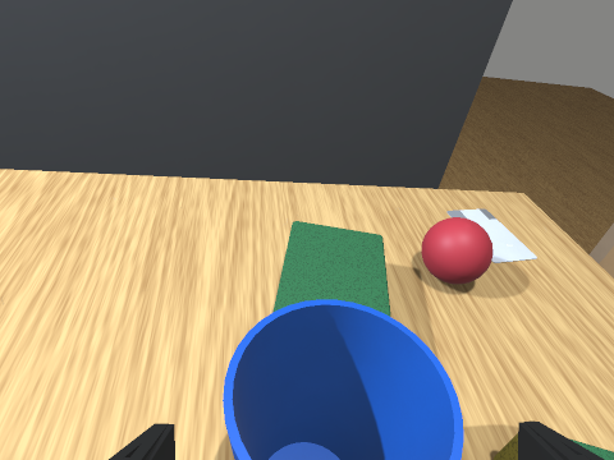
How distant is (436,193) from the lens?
0.46 m

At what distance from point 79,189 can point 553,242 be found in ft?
1.60

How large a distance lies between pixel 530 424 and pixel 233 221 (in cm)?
29.5

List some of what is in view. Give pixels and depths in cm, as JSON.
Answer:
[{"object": "sponge", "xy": [333, 267], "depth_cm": 27.3}, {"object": "card", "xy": [499, 235], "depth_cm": 40.5}, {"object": "ball", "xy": [457, 251], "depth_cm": 30.0}, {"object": "cup", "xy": [339, 389], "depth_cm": 18.6}]

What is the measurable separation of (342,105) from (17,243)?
45.7cm

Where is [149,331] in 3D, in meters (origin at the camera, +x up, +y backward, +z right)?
(-0.068, -0.258, -0.106)

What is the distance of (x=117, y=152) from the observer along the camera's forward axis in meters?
0.60

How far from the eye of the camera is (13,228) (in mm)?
319

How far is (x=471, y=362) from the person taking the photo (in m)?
0.27

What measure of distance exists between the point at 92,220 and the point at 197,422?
0.21 meters

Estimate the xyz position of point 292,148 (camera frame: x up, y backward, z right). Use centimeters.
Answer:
(13.4, -63.3, -2.4)

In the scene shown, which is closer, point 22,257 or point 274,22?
point 22,257

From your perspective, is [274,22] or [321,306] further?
[274,22]

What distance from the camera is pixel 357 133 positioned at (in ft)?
2.07

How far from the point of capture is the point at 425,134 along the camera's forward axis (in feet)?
2.13

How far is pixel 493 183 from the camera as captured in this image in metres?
2.44

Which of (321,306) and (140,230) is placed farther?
(140,230)

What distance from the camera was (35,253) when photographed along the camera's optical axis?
29.9 centimetres
